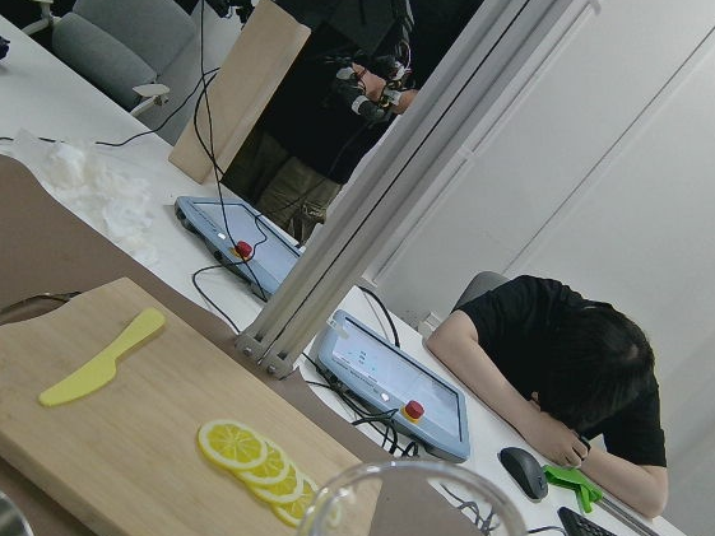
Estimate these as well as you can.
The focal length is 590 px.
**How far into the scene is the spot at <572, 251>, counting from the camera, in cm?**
243.3 centimeters

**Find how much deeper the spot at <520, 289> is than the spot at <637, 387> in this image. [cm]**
20.2 centimeters

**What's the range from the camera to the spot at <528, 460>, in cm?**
106.2 centimeters

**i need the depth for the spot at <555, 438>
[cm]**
119.0 centimeters

